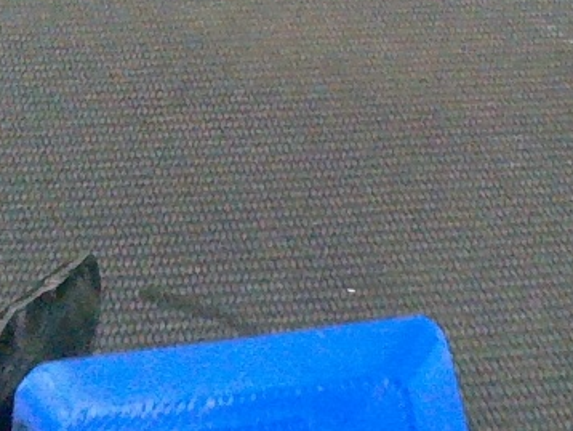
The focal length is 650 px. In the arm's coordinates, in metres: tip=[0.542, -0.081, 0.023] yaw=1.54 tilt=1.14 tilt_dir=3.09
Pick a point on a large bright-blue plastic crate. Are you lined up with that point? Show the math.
Large bright-blue plastic crate: pixel (333, 418)
Where the gripper would land if lowered straight down: (352, 364)
Offset right in the image ~ -0.007 m
Offset up in the image ~ -0.024 m
Image right, in the arm's axes = (cos(yaw), sin(yaw)) = (cos(1.54), sin(1.54)) = (0.031, 1.000)
Image up, in the arm's axes = (-sin(yaw), cos(yaw)) = (-1.000, 0.031)
Move = offset right * image right + offset up * image up = -0.007 * (0.031, 1.000) + (-0.024) * (-1.000, 0.031) = (0.024, -0.008) m
Goal = tip + move = (0.542, -0.081) + (0.024, -0.008) = (0.566, -0.089) m
Length of the move = sqrt(0.024**2 + (-0.008)**2) = 0.025 m
Lined up (within 0.02 m)? 0.025 >= 0.02, so no
